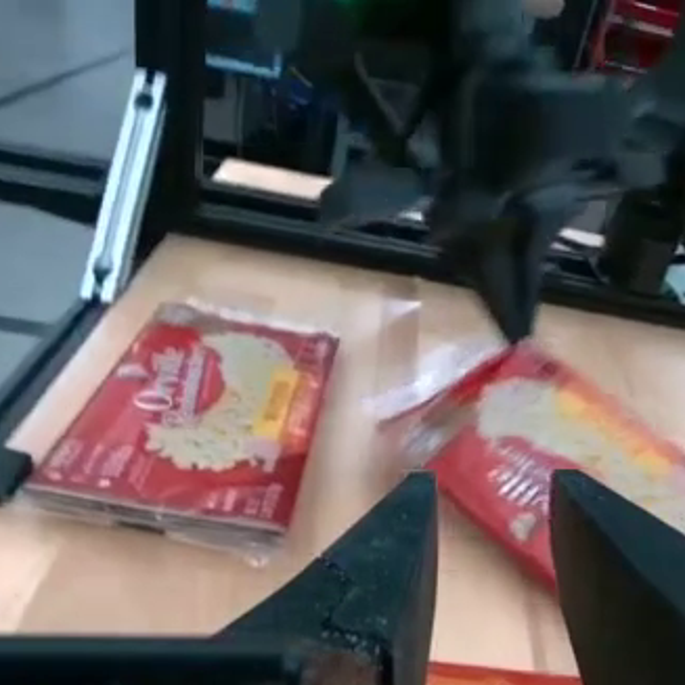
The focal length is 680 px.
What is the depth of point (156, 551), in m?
0.26
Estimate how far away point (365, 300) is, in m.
0.46
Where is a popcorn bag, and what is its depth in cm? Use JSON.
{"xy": [177, 459], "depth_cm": 27.7}
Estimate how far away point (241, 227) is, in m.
0.48
